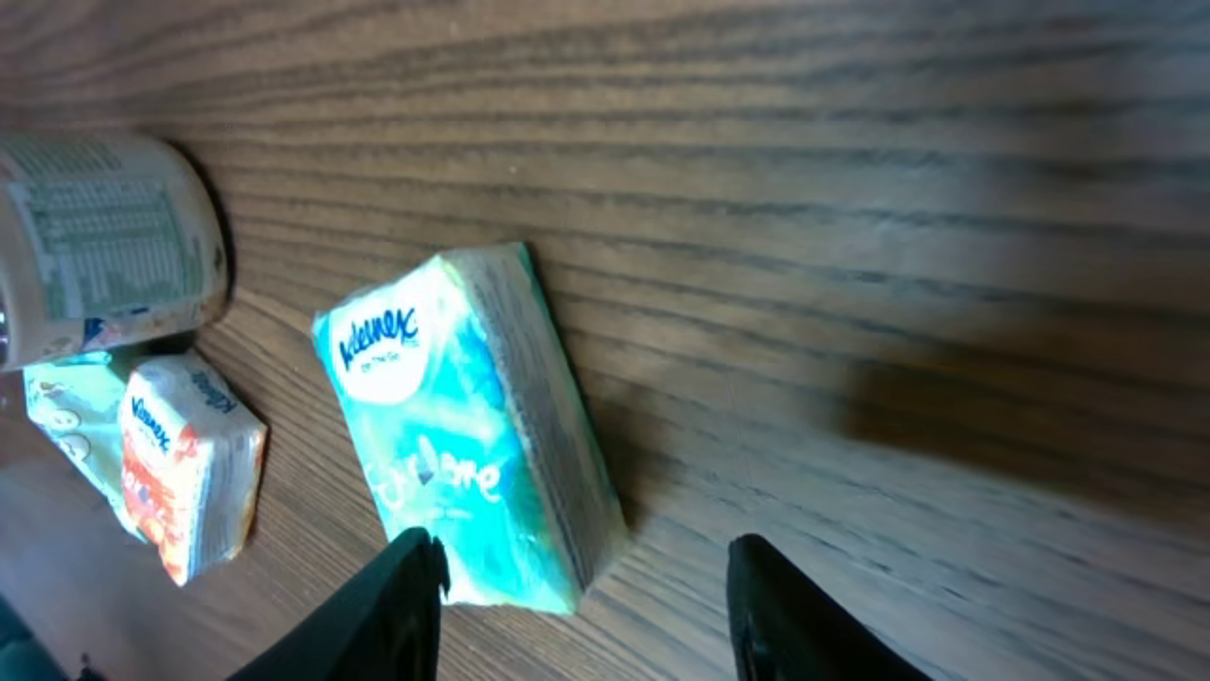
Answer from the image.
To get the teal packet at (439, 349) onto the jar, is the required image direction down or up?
up

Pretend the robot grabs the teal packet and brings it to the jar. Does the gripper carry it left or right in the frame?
left

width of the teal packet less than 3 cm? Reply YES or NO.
NO

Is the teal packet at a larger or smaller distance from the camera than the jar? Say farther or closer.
closer

